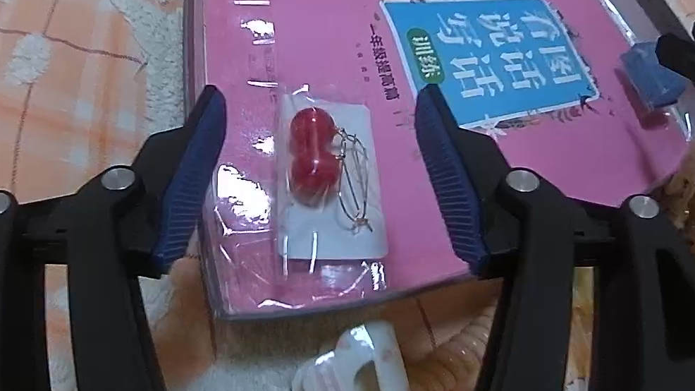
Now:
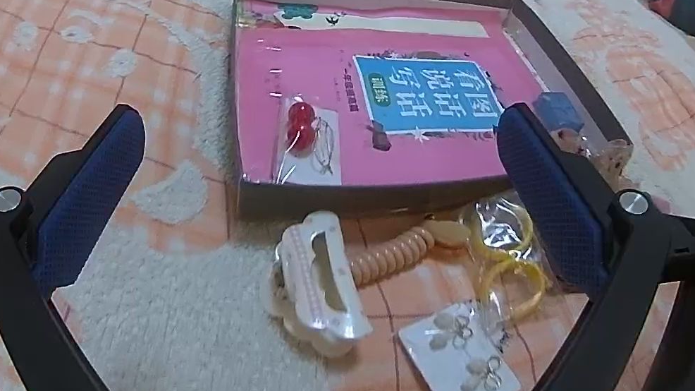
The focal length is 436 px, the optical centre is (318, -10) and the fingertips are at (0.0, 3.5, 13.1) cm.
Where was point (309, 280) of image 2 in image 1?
out of view
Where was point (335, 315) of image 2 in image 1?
out of view
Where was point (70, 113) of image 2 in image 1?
out of view
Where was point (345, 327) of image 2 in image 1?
out of view
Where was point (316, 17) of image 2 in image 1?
out of view
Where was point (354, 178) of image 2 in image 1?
[406, 231]
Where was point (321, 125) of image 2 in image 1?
[345, 144]
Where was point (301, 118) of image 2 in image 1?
[313, 141]
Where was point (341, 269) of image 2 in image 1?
out of view
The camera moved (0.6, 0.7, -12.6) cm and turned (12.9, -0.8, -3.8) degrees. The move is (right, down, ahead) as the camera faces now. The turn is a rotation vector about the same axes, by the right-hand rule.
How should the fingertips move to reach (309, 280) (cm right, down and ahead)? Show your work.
Match in image 1: out of view, so can't triangulate
Estimated depth ≈ 16.3 cm
Right of the camera ≈ -0.4 cm
Down from the camera ≈ 12.9 cm
Offset = (right, down, depth) − fingertips = (-0.4, 12.9, 16.3) − (0.0, 3.5, 13.1) = (-0.4, 9.4, 3.2) cm
Is that point where the fingertips would close? no
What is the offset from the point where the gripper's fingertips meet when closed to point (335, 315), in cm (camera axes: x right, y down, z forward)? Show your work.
Match in image 1: out of view, so can't triangulate
Estimated depth ≈ 14.7 cm
Right of the camera ≈ 0.7 cm
Down from the camera ≈ 13.8 cm
Offset = (right, down, depth) − fingertips = (0.7, 13.8, 14.7) − (0.0, 3.5, 13.1) = (0.7, 10.3, 1.6) cm
Is that point where the fingertips would close? no
